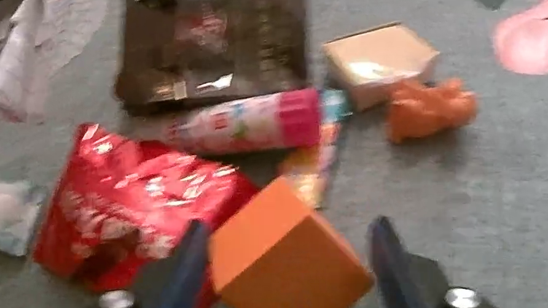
In the wrist camera image, which vertical direction is the pink tube from the tan box at (380,61)? Reply with down or up.
Answer: down
If the orange crumpled scrap were picked up and set down at the dark wrapper, which way would it have moved across the image: left or right?
Answer: left
Would the gripper, opening to 0.4 inches, be too small for the pink tube?
Answer: Yes
Imagine the robot picked up the orange box at (288,279) and placed it at the pink tube. Would it have moved the object closer to the camera or farther from the camera?
Answer: farther
In terms of the image's left and right, which way does the pink tube go to reach the tan box at (380,61)?
Answer: right
In the image, is the orange box at (288,279) up or down from the orange crumpled scrap?
Answer: down
